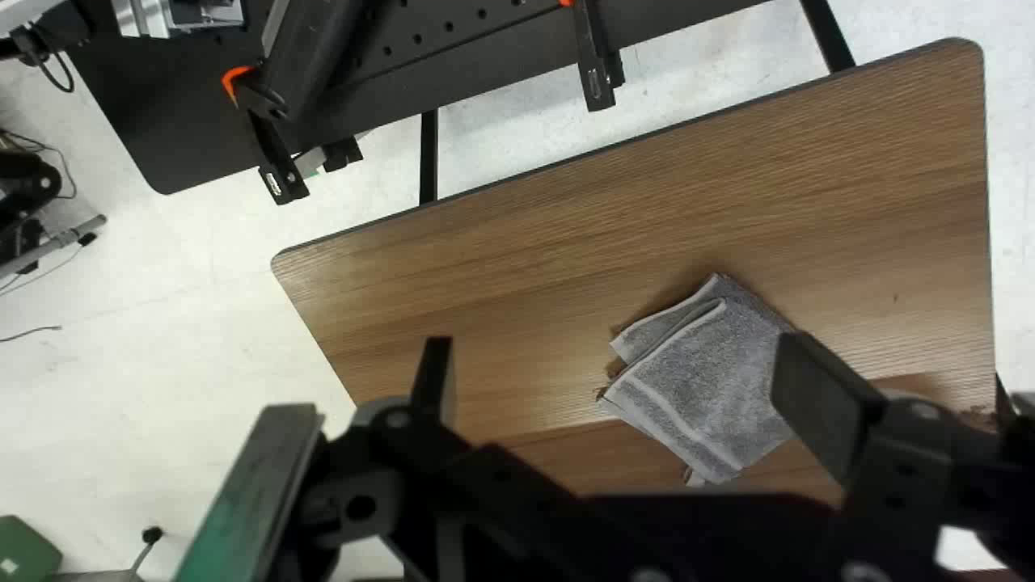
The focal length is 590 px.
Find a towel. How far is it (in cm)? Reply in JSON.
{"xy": [688, 393], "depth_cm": 58.9}
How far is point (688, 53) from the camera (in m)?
1.094
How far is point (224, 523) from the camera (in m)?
0.086
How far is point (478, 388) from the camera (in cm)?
66.4
